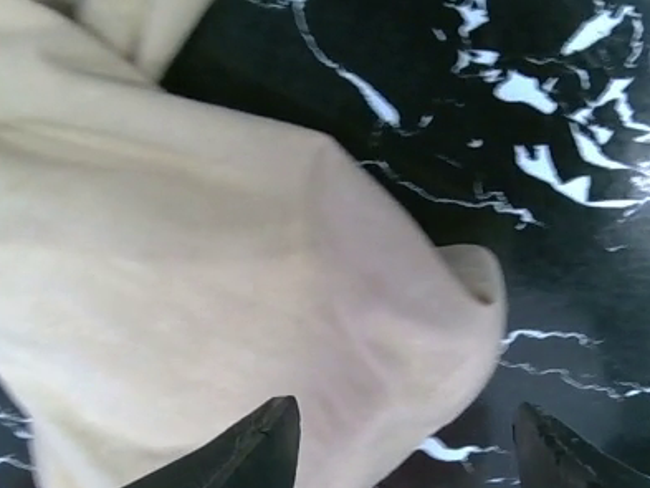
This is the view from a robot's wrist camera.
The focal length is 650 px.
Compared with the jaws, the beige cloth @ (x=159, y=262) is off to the left.
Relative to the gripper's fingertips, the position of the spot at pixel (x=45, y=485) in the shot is lower.
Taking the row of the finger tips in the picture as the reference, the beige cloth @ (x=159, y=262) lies above it.
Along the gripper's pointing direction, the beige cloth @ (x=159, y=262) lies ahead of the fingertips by 0.05 m.
